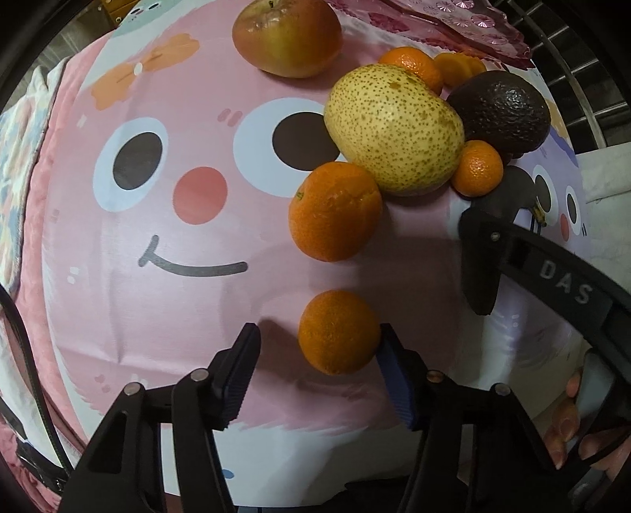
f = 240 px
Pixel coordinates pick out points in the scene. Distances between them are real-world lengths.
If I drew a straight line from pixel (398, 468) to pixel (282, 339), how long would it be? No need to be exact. about 6 in
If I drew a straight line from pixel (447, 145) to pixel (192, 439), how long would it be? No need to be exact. about 5 in
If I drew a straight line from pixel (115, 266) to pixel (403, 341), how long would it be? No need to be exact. about 7 in
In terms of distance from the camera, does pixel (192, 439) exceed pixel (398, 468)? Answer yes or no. no
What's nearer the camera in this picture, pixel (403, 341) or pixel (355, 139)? pixel (355, 139)
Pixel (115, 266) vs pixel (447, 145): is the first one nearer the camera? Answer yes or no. no
